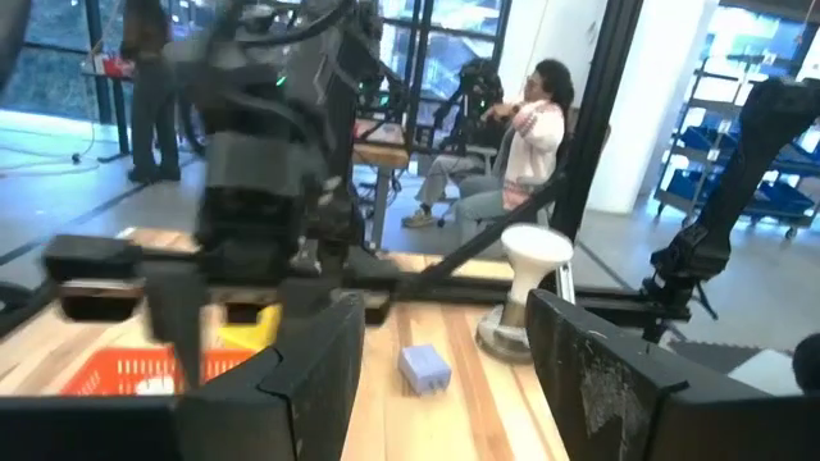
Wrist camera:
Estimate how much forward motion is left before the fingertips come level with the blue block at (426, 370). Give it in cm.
Approximately 30.8 centimetres.
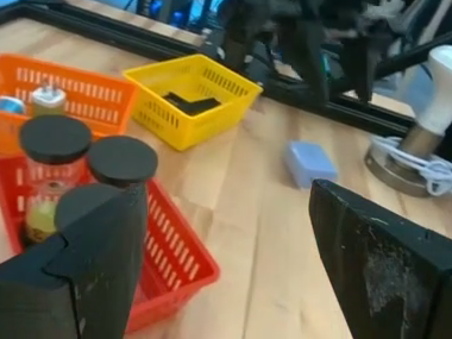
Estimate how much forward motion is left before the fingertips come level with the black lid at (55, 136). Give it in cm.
Approximately 13.5 centimetres.
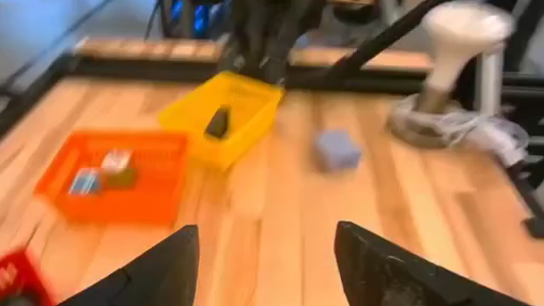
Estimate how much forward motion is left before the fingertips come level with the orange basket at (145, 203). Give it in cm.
Approximately 23.3 centimetres.
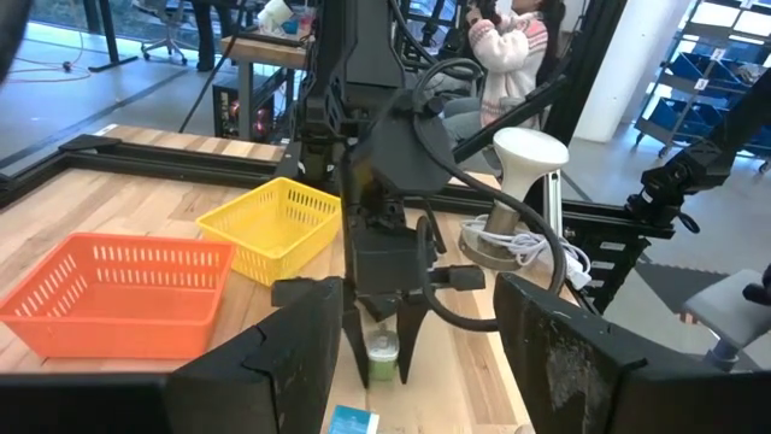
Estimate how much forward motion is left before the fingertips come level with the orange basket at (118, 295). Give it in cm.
Approximately 23.7 centimetres.
